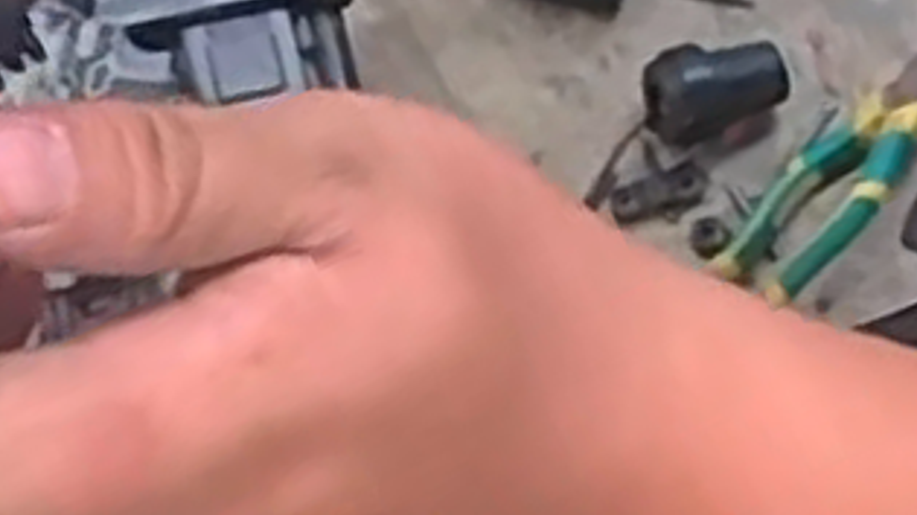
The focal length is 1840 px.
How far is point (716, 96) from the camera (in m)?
0.954
